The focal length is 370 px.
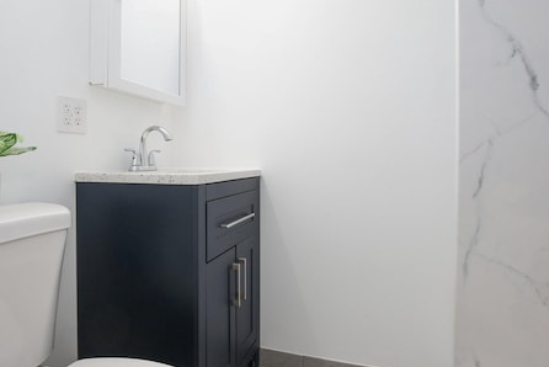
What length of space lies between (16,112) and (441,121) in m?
1.48

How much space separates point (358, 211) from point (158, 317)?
0.90m

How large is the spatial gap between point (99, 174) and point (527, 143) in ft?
4.78

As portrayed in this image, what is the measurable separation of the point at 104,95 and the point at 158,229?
61 cm

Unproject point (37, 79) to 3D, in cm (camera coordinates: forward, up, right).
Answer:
(103, 32, -72)

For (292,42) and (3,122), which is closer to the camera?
(3,122)

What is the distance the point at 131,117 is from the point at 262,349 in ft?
3.90

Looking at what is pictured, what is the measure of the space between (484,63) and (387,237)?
2.43 feet

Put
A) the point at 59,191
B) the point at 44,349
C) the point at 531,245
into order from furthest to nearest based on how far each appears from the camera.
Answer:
the point at 531,245 > the point at 59,191 > the point at 44,349

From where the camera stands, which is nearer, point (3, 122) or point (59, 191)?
point (3, 122)

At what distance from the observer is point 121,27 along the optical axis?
1.28 meters

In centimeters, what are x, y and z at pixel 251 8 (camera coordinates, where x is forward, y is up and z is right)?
(166, 82, -11)

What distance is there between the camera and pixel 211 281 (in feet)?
3.85

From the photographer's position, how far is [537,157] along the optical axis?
1.36 meters

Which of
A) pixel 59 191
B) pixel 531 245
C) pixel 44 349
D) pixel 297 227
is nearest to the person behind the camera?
pixel 44 349

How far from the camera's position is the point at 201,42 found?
1.74 metres

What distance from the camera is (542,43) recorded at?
1.33 m

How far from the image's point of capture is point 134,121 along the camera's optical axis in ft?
5.02

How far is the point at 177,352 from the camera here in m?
1.11

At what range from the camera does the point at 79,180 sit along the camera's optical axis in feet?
3.84

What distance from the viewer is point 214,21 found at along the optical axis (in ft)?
5.61

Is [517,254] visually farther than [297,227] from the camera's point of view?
No

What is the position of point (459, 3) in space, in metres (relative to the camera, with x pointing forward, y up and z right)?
(1.37, 0.66, 0.67)
